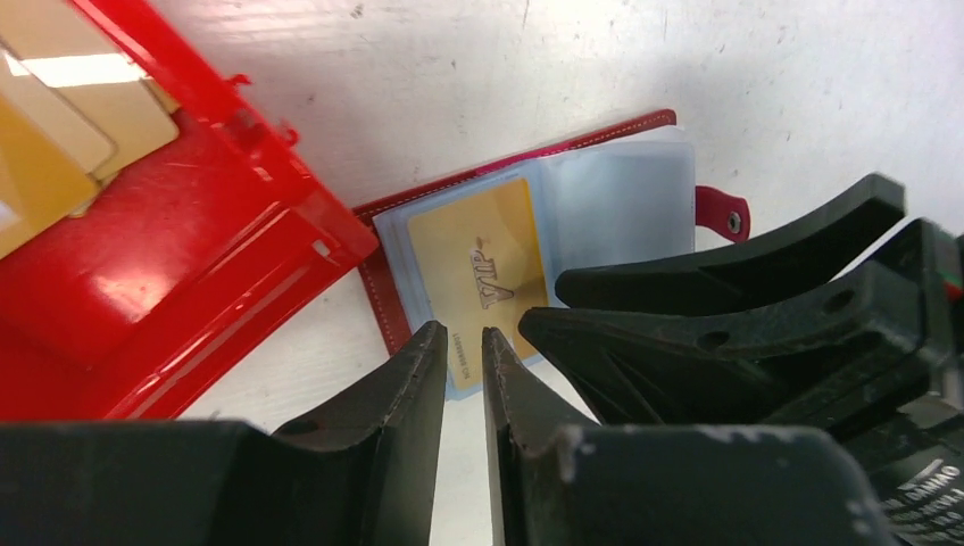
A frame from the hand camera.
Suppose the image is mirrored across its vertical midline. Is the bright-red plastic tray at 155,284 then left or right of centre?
right

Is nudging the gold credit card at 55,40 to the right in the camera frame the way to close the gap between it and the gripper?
yes

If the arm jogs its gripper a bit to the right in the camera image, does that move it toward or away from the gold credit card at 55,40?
away from

